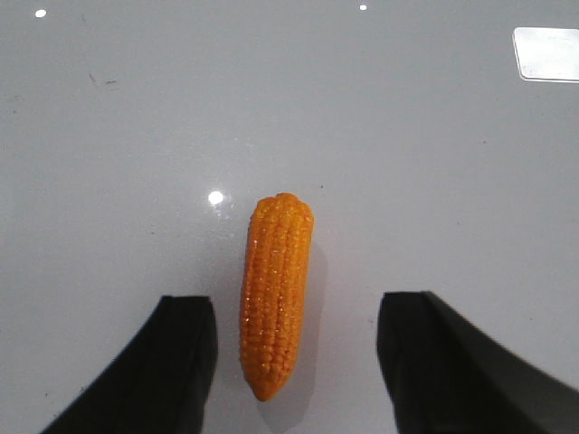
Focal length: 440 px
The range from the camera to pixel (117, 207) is 0.366 meters.
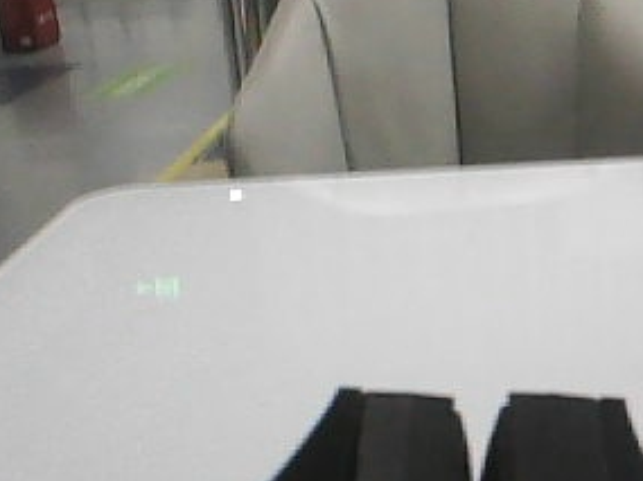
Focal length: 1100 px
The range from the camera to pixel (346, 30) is 1.159 meters.
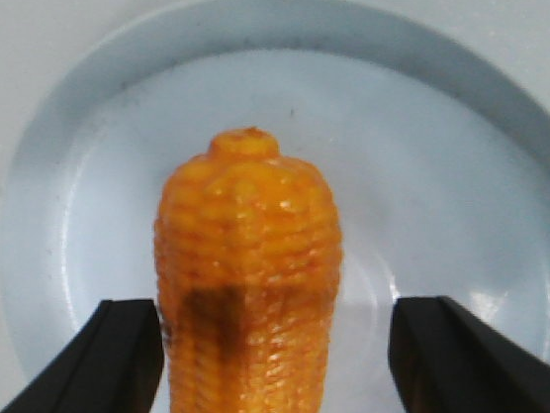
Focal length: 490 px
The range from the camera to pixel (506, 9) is 0.116 meters.
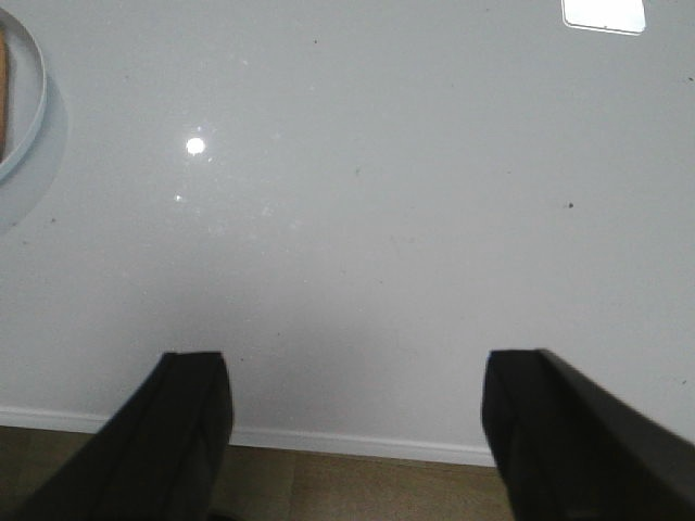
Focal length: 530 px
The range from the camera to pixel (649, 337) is 0.343 meters.
